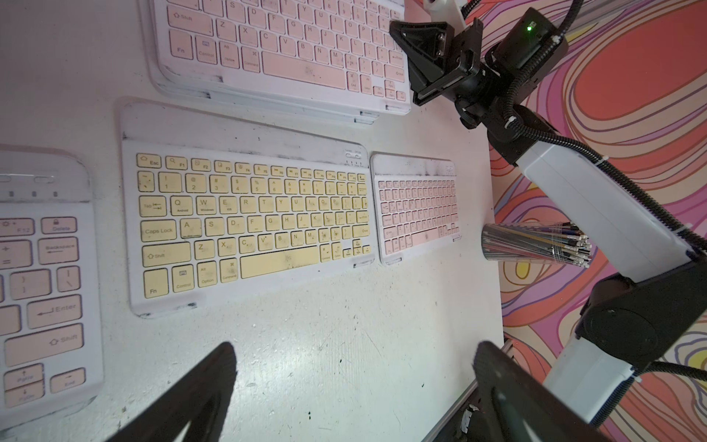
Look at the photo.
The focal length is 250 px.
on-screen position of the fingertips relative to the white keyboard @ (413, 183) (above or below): below
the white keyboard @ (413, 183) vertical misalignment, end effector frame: down: 4.8 cm
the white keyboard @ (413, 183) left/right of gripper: right
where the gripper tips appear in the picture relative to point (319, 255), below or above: below
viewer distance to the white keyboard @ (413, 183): 40.6 cm
